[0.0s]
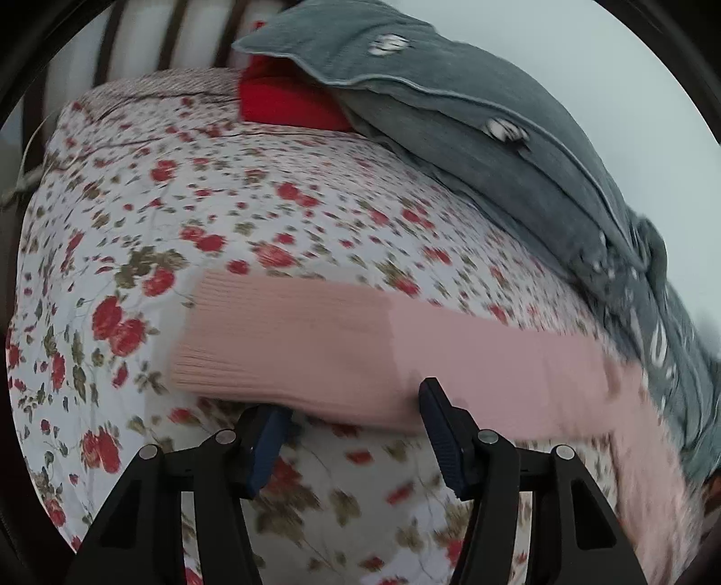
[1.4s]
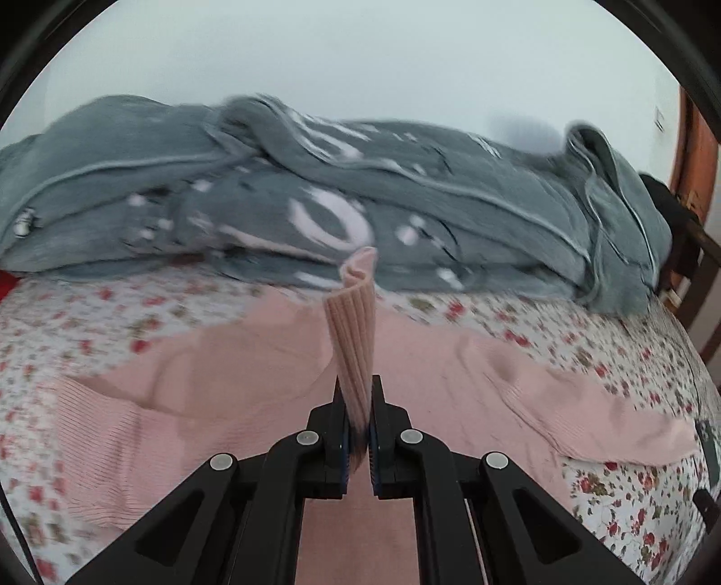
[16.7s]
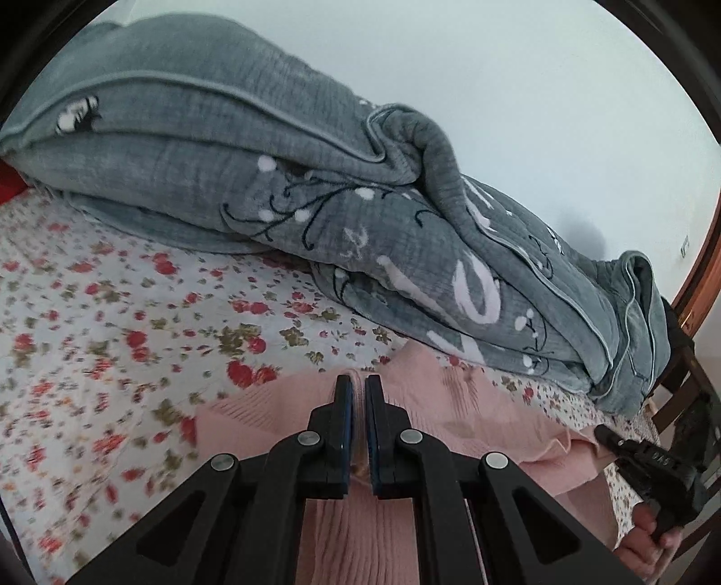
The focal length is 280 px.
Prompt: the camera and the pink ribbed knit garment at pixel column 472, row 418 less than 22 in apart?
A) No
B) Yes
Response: B

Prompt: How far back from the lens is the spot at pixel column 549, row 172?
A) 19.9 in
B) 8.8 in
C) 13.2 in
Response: A

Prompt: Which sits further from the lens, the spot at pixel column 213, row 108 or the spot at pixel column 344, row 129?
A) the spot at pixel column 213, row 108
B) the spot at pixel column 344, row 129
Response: B

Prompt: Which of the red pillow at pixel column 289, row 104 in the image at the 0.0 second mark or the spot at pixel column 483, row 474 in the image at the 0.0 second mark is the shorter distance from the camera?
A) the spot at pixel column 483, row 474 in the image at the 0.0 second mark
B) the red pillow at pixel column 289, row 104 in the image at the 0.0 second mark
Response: A

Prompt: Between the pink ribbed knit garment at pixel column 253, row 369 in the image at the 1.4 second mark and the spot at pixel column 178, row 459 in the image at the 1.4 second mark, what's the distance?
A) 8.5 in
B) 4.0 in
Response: B

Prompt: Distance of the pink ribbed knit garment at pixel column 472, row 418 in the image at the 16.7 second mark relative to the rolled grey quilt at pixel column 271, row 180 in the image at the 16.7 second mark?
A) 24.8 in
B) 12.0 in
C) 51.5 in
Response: B

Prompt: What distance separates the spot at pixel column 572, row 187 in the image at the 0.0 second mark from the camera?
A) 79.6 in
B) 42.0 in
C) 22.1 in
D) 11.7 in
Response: D

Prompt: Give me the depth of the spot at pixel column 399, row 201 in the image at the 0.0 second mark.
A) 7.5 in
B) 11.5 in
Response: B

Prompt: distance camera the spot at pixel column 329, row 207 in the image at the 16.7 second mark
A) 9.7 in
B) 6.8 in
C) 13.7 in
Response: A

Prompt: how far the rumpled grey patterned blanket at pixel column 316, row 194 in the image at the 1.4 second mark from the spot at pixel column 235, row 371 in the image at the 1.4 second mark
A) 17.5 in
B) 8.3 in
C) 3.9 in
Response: B

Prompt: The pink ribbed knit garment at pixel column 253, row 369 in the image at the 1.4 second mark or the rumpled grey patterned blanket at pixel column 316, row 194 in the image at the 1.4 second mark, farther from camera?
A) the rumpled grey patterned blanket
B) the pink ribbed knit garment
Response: A

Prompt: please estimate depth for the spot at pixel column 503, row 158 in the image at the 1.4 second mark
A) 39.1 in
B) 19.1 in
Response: B

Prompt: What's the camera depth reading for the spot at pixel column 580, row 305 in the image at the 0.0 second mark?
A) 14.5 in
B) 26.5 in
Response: A

